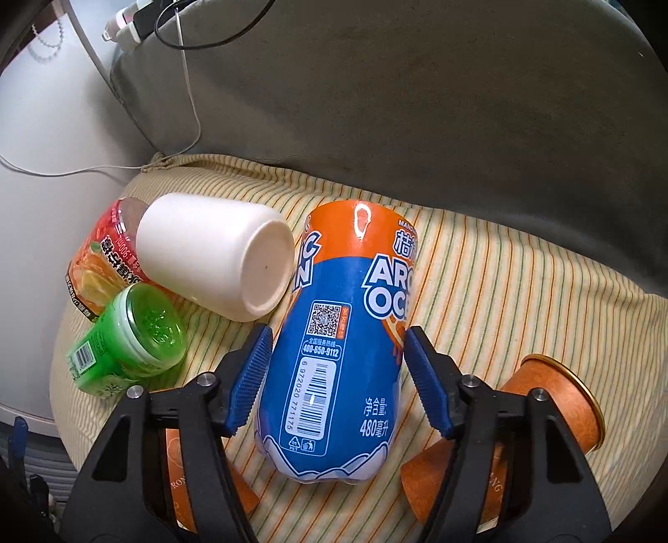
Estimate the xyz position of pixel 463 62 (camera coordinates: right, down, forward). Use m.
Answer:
(0.077, -0.121, 0.103)

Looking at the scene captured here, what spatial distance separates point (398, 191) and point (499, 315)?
125 millimetres

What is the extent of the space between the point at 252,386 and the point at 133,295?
0.109 meters

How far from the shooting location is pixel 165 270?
11.5cm

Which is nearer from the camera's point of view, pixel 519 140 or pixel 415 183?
pixel 519 140

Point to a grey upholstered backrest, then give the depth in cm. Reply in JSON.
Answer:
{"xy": [418, 105], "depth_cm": 14.5}

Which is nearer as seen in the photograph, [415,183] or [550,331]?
[550,331]

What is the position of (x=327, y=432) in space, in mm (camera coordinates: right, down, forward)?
(-3, 58, 76)

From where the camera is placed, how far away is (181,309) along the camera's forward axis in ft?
0.560

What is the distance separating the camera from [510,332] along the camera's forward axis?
12.2 centimetres

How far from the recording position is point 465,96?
124 millimetres

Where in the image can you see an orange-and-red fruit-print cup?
(100,259)

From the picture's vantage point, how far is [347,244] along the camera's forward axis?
10.9 cm

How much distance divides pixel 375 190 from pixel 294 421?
7.18 inches

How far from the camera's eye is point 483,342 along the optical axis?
124mm

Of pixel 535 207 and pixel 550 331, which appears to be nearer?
pixel 550 331

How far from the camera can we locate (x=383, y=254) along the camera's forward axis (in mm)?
107

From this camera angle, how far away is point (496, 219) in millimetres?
174

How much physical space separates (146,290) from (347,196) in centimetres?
16.4
